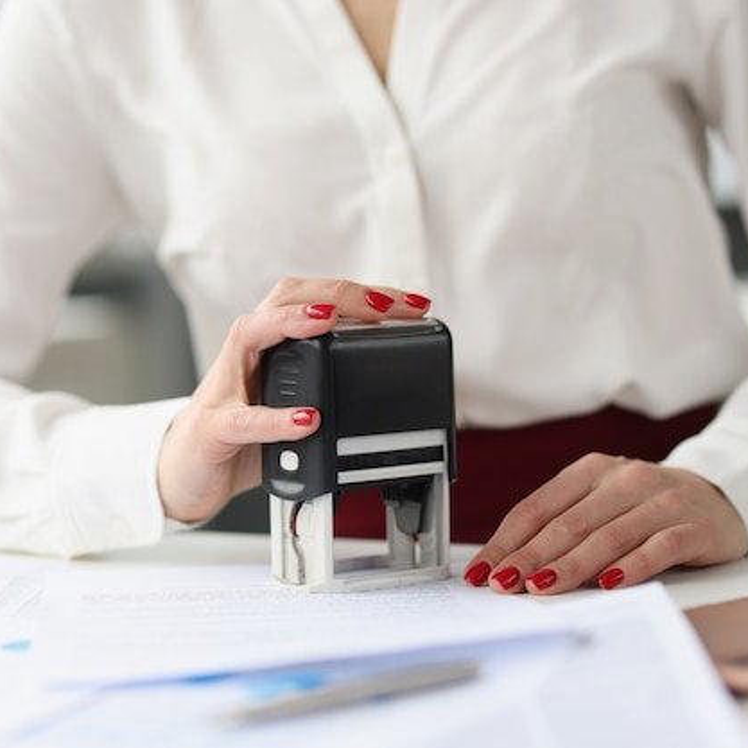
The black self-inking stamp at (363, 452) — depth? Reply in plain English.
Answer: It's about 0.95 meters away.
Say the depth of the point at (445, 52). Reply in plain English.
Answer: 1.21 meters or so.
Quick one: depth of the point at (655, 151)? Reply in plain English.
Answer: The depth is 1.23 meters.
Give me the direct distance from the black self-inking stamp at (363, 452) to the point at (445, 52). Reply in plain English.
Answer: About 0.31 meters.
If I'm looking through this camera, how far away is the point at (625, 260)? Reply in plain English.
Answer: The depth is 1.23 meters.
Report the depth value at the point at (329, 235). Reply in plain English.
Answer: Around 1.23 meters.
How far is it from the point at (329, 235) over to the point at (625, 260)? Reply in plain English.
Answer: Straight line: 0.14 meters.
